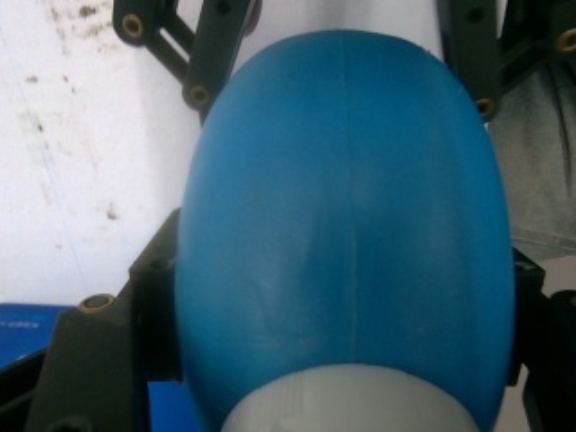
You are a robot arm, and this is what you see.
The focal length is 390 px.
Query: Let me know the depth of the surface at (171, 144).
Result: 26.1cm
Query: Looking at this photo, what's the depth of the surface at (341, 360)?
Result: 6.2cm
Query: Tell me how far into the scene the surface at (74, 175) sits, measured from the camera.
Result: 27.6cm
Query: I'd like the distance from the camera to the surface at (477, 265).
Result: 6.5cm
